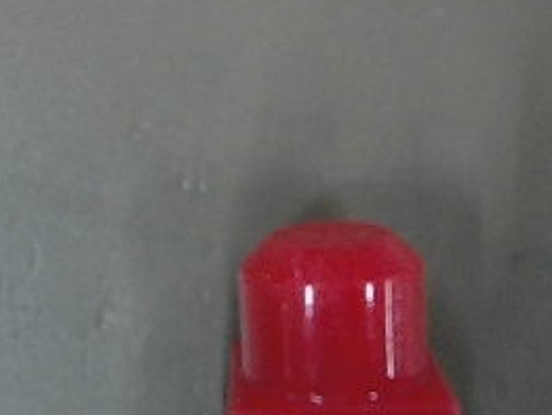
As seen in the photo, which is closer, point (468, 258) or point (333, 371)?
point (333, 371)

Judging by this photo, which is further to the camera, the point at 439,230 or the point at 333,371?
the point at 439,230

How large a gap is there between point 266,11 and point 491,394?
73mm

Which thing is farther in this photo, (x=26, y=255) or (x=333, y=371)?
(x=26, y=255)

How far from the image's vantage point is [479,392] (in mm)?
166

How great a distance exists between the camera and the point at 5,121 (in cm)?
15.6

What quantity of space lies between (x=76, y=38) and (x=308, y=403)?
0.067 metres

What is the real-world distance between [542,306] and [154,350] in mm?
64

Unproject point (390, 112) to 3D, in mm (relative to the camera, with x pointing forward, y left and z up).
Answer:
(157, -18, 15)

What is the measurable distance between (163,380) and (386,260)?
0.047m

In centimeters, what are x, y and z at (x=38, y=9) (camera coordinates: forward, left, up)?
(15.3, 3.8, 3.1)

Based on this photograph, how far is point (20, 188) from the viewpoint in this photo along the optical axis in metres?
0.158

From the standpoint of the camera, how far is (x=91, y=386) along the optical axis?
164mm

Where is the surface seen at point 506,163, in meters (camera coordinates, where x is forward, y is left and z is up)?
(0.159, -0.037, 0.007)

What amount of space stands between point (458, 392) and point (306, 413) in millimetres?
41

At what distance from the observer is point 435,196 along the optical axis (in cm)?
16.0

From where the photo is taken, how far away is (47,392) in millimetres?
164

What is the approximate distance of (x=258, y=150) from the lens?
6.21 inches

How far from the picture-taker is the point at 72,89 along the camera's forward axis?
155mm

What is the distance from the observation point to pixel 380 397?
137 mm
